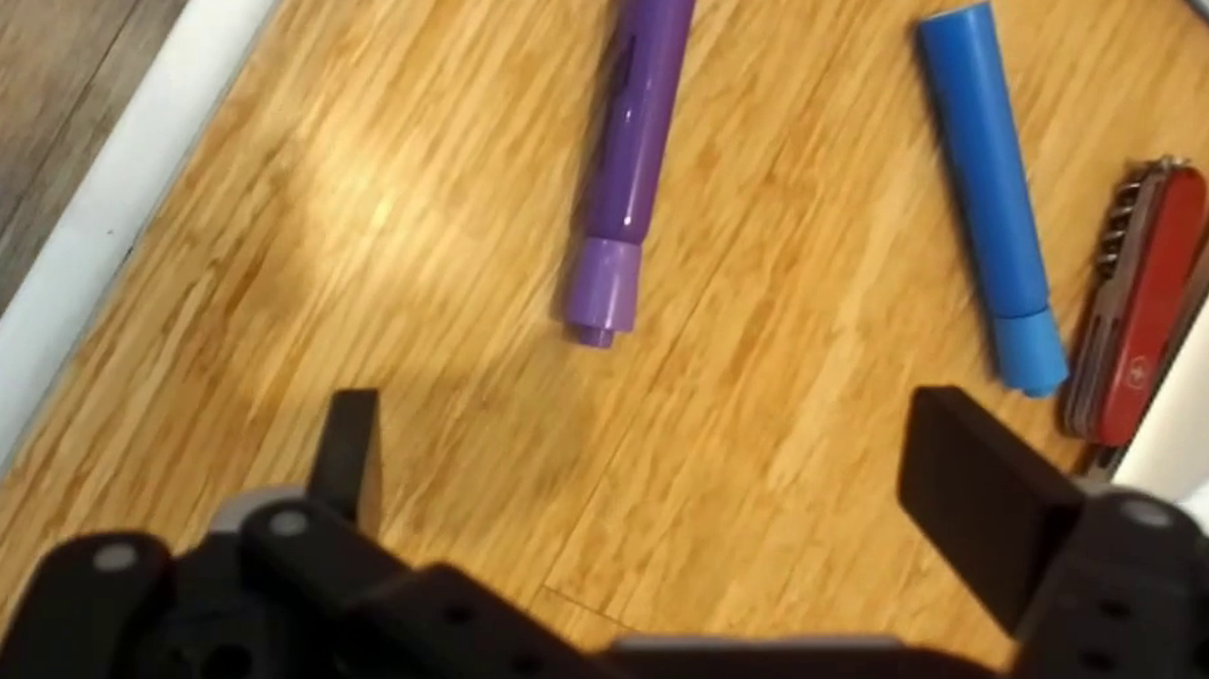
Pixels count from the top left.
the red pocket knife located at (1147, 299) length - 3.7 inches
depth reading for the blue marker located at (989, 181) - 11.2 inches
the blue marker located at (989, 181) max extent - 4.8 inches
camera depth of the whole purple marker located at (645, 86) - 9.7 inches
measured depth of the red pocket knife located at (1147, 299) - 12.1 inches
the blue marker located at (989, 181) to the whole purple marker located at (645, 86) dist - 4.6 inches
